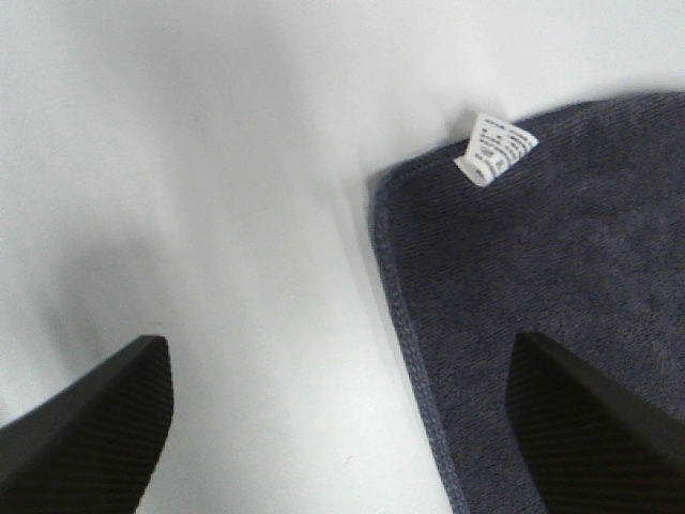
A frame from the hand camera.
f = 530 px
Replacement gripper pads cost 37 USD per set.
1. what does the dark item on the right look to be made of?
Soft, fuzzy fabric, maybe terry or fleece
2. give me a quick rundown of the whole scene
A dark navy or charcoal cloth with a stitched hem lies on a plain white surface, with one corner near the middle of the view. A small white label with dark printing sticks up from its top edge. Two dark, blurry gripper fingers show at the bottom left and bottom right.
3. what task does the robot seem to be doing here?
It seems to be handling or folding a dark cloth laid on a white surface.
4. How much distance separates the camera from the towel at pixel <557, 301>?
0.200 m.
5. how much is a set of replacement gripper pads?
37 USD
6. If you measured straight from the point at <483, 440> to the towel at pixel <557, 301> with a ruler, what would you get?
0.059 m.
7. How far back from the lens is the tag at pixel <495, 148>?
0.177 m.
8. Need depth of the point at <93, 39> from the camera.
0.156 m.
